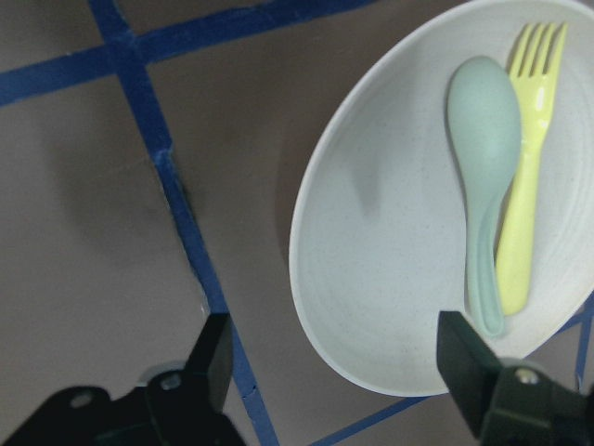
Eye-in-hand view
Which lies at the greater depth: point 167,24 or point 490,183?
Point 490,183.
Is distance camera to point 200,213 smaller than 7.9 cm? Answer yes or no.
No.
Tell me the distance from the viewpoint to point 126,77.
Roughly 15.8 cm.
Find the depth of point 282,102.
Roughly 18.1 cm.
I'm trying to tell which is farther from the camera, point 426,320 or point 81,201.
Point 426,320.
